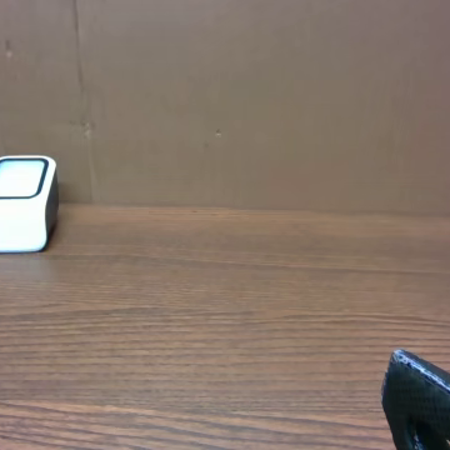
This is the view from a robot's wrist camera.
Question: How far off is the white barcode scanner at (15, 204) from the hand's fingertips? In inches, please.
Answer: roughly 17.5 inches

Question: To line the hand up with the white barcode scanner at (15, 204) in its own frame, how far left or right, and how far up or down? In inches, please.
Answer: 8.1 inches to the left and 4.3 inches down

